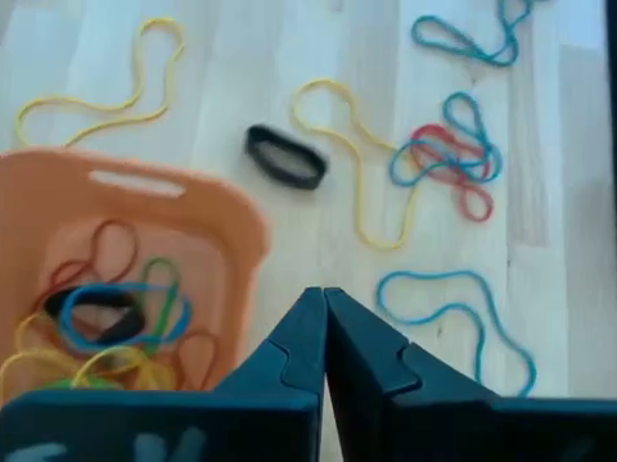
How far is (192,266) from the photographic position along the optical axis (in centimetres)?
26.0

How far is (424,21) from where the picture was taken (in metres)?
0.346

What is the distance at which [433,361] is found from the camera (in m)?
0.069

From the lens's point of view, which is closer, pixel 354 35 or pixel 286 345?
pixel 286 345

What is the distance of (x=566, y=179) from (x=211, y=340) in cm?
29.4

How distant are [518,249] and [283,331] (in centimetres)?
28.5

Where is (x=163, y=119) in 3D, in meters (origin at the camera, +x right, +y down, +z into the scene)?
(-0.100, -0.077, 0.280)

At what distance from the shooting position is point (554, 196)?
0.333 meters

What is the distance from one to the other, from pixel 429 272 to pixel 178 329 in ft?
0.569

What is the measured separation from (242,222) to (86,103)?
152 millimetres

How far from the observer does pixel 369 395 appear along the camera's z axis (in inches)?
2.60

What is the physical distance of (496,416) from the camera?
1.39 inches

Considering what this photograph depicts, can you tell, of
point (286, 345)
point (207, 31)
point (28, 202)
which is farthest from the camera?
point (207, 31)

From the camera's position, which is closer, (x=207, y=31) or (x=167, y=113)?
(x=167, y=113)

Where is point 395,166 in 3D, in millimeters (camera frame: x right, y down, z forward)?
(62, -47, 310)

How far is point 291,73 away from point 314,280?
6.05 inches

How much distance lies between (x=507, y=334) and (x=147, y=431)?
0.309 metres

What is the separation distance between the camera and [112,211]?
247 mm

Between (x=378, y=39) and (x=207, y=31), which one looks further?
(x=378, y=39)

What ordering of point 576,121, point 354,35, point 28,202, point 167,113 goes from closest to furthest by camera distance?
point 28,202 < point 167,113 < point 354,35 < point 576,121

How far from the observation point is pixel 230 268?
0.857 ft

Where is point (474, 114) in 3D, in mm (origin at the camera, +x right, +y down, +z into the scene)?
(128, -90, 335)

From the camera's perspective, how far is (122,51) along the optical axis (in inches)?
11.22
